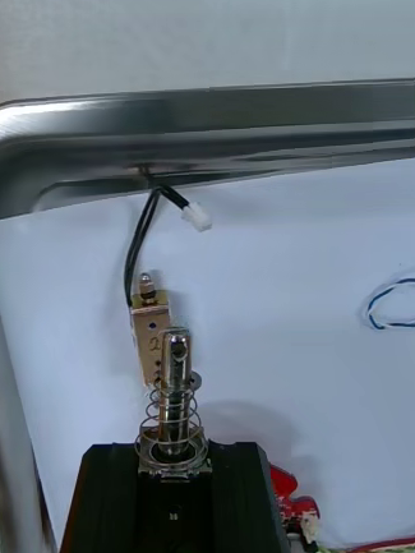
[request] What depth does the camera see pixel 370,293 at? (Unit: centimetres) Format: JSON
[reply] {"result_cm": 20.4}
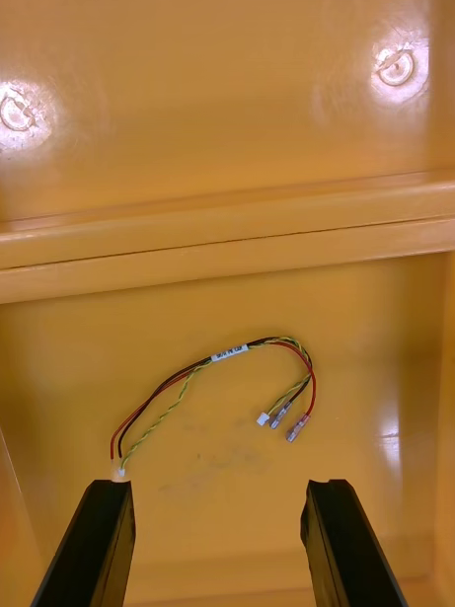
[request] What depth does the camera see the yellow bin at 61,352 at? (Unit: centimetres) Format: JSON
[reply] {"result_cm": 24.7}
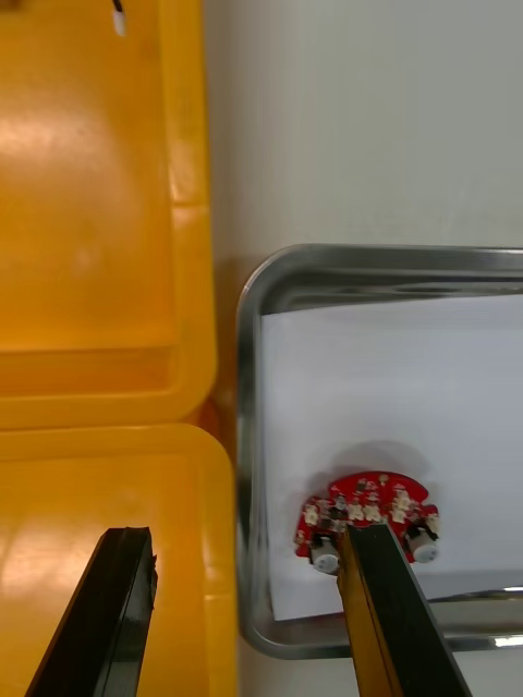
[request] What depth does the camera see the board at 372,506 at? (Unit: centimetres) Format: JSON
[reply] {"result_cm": 26.7}
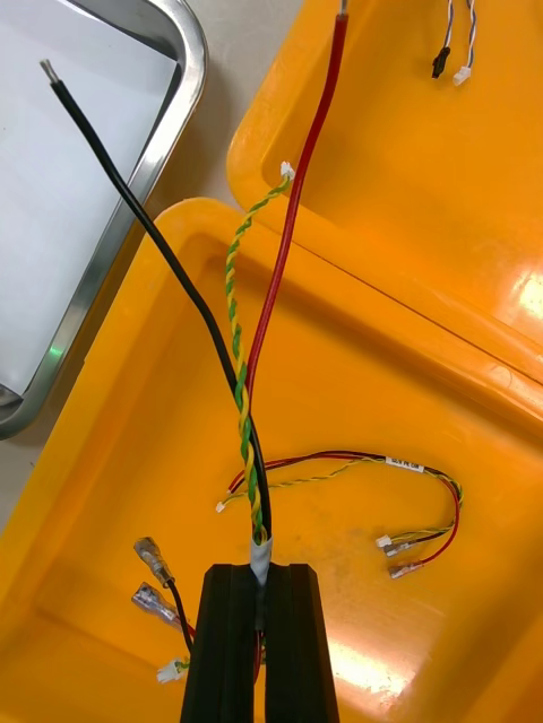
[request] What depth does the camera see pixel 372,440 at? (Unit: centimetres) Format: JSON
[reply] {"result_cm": 27.6}
